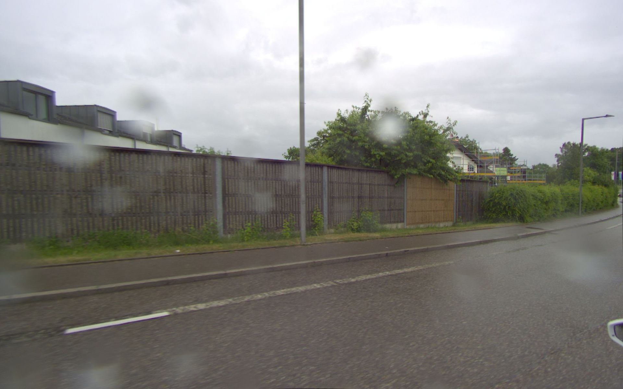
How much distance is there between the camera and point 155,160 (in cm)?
821

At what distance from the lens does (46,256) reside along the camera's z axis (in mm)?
6156

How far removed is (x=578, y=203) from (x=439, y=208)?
2228 cm

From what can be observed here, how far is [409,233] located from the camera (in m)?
11.5

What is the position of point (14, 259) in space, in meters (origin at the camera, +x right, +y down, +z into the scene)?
(-5.51, 1.11, 5.88)

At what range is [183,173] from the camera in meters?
8.60

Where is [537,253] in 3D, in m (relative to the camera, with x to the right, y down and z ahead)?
(6.33, 1.54, 9.03)

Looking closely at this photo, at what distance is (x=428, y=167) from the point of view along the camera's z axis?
15290mm

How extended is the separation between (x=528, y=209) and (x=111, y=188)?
69.5 ft

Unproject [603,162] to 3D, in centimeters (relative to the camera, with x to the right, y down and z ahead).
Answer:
(6221, -719, 6870)

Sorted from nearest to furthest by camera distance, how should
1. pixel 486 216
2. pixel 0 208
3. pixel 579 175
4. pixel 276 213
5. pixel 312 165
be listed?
pixel 0 208 < pixel 276 213 < pixel 312 165 < pixel 486 216 < pixel 579 175

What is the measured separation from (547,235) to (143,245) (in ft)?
47.7

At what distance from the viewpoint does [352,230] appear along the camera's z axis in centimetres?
1135

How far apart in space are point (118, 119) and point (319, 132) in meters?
17.1

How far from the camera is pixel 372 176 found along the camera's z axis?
12787mm

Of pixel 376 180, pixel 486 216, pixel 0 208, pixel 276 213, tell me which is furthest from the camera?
pixel 486 216

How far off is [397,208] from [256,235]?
7.16 m

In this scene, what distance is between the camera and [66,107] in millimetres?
19462

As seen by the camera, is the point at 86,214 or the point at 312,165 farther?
the point at 312,165

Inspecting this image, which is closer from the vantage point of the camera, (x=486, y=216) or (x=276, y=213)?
(x=276, y=213)

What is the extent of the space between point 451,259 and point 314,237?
369 centimetres

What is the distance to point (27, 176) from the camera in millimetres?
6958
